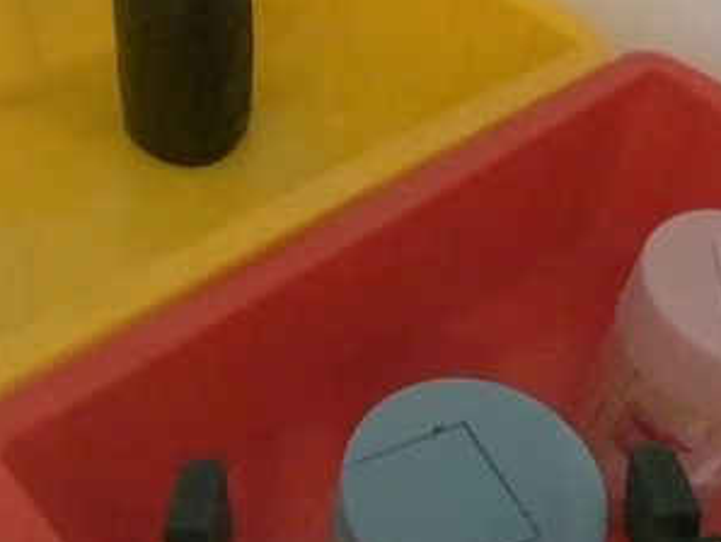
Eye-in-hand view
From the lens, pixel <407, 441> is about 0.179 m away.
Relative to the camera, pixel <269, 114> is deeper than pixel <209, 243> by 0.139 m.
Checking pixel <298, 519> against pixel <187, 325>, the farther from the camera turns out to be pixel <298, 519>.
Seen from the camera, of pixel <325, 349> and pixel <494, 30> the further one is pixel <494, 30>.
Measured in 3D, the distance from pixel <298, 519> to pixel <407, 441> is 0.087 m.
